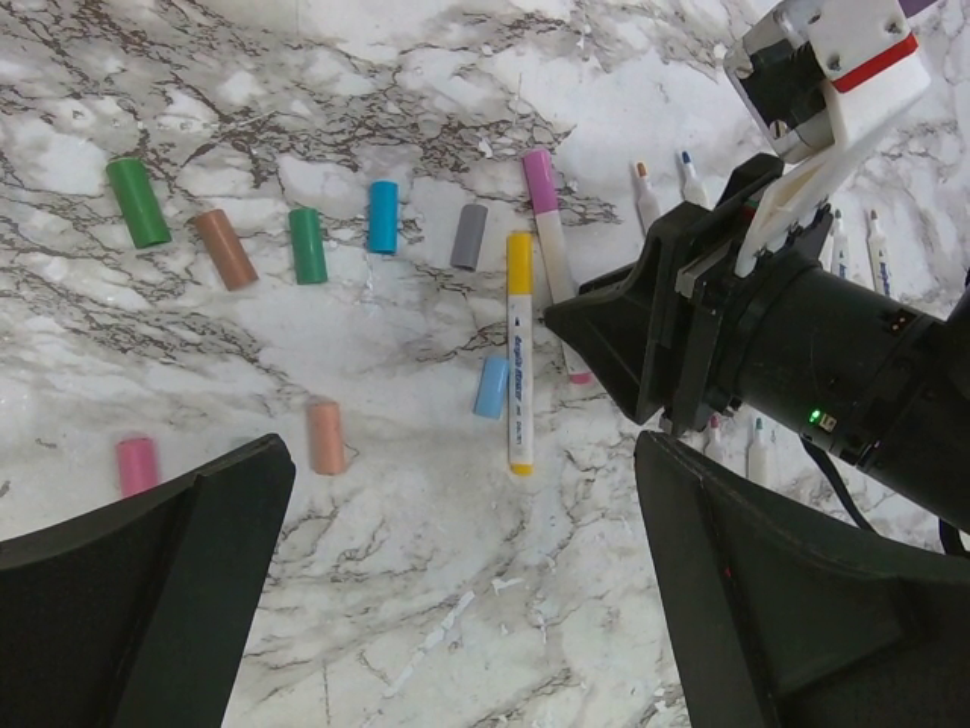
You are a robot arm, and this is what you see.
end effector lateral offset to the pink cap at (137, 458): Left 12.5 cm
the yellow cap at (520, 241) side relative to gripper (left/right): Right
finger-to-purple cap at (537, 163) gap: 19.9 cm
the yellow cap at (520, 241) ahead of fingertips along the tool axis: 15.8 cm
